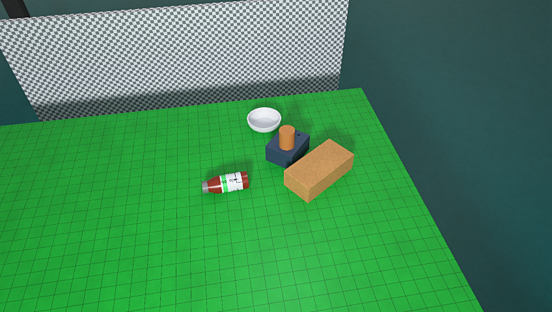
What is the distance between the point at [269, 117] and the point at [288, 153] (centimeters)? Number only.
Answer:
21
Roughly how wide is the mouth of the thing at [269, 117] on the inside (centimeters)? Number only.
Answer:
9
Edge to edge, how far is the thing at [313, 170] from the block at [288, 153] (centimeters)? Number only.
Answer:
2
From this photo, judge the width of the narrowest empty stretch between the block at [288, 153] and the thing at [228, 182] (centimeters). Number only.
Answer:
8
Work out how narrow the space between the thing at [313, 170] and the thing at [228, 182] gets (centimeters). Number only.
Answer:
9
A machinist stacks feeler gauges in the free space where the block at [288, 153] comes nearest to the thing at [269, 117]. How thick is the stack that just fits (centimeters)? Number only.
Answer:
3
